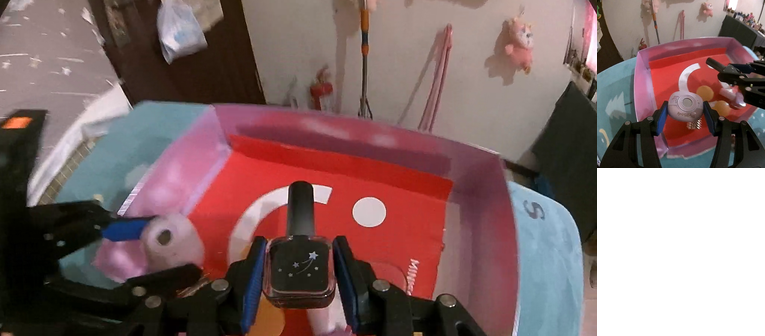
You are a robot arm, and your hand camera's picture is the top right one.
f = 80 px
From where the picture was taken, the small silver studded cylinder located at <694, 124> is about 124mm away.
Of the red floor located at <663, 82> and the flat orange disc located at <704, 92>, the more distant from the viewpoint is the red floor.
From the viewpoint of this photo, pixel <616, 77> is 208mm away.
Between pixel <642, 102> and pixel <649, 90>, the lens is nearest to pixel <642, 102>.
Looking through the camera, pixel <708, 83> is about 195mm away.
